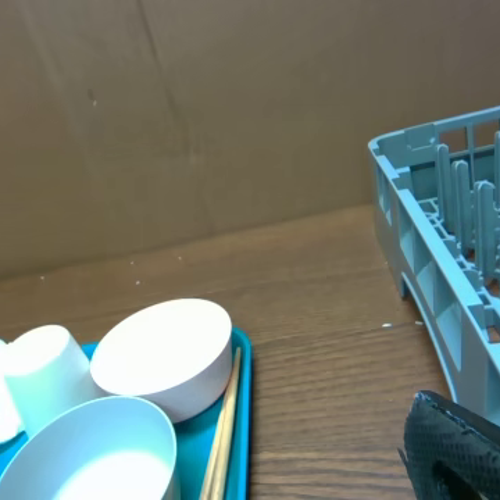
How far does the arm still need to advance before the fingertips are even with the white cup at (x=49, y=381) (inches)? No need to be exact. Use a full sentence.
Counting only the direction the gripper points, the white cup at (x=49, y=381) is ahead of the jaw tips by 7 in.

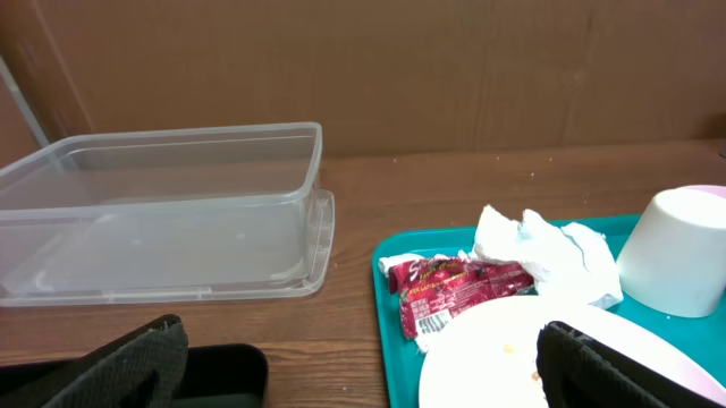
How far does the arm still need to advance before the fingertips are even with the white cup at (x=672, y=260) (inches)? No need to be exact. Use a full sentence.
Counting only the direction the gripper points, the white cup at (x=672, y=260) is ahead of the jaw tips by 6 in.

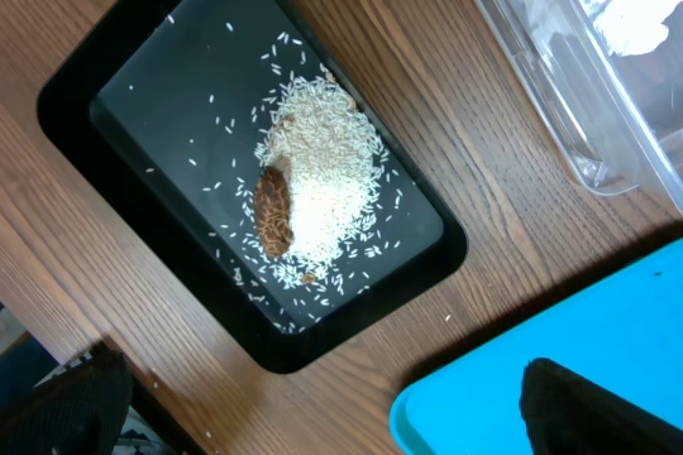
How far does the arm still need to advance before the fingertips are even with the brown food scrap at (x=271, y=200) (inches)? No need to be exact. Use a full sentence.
Counting only the direction the gripper points, the brown food scrap at (x=271, y=200) is ahead of the jaw tips by 8 in.

